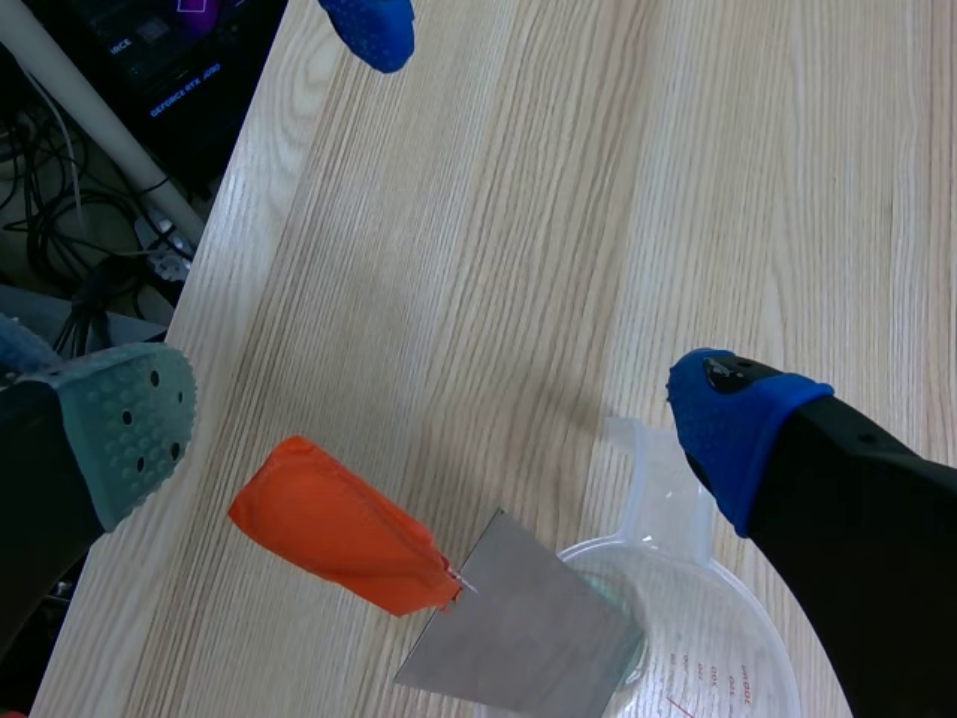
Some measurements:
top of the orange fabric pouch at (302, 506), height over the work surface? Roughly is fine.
Approx. 163 mm.

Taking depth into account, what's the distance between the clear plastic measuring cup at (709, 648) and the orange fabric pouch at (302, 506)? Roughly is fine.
Approx. 161 mm.

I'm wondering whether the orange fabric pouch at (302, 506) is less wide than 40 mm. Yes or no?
Yes.

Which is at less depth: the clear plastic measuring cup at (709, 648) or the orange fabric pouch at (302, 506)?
The orange fabric pouch.

